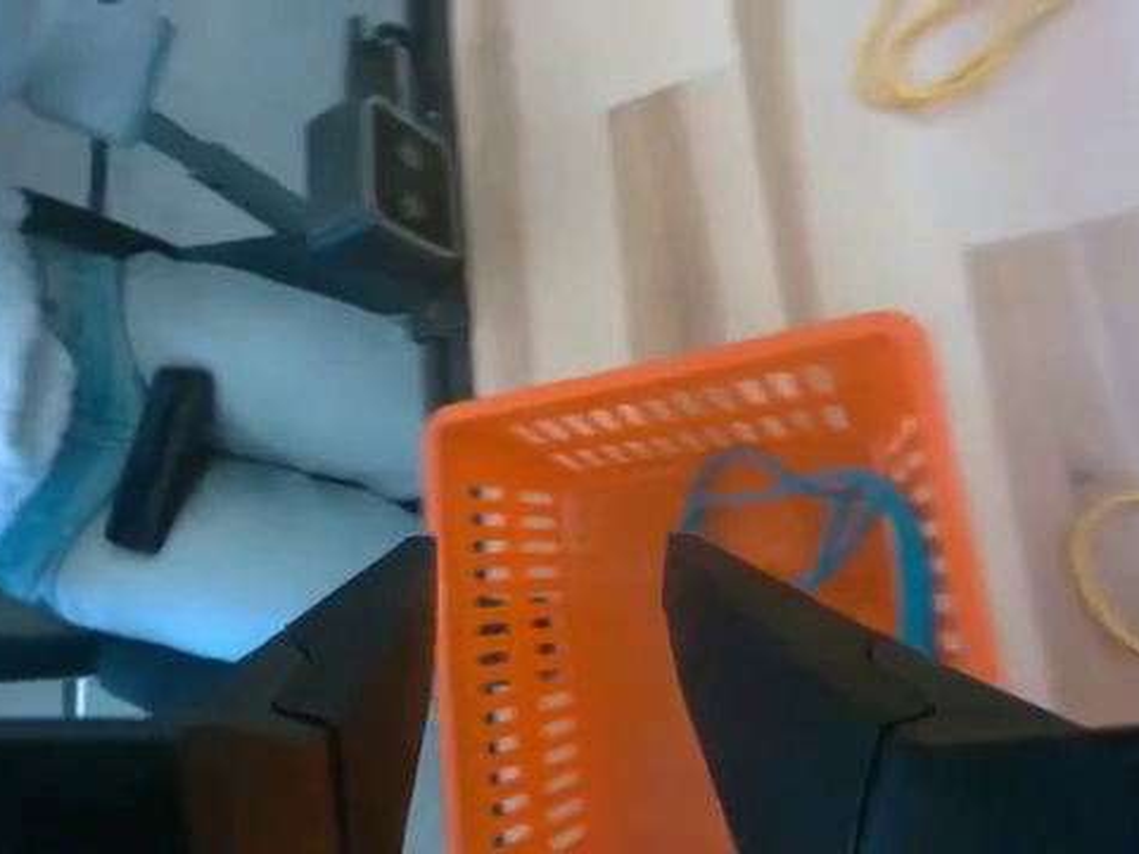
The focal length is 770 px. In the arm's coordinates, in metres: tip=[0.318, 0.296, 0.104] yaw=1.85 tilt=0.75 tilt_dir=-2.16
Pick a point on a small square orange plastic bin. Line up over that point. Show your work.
Small square orange plastic bin: pixel (715, 475)
Spot straight below the gripper: (739, 574)
Gap right in the picture ≈ -0.005 m
Gap up in the picture ≈ 0.026 m
Picture right, in the arm's axes = (cos(yaw), sin(yaw)) = (cos(1.85), sin(1.85)) = (-0.276, 0.961)
Picture up, in the arm's axes = (-sin(yaw), cos(yaw)) = (-0.961, -0.276)
Move = gap right * picture right + gap up * picture up = -0.005 * (-0.276, 0.961) + 0.026 * (-0.961, -0.276) = (-0.024, -0.012) m
New position = tip + move = (0.318, 0.296) + (-0.024, -0.012) = (0.294, 0.284) m
Length of the move = sqrt((-0.024)^2 + (-0.012)^2) = 0.027 m
Already lined up (within 0.02 m)? 0.027 >= 0.02, so no
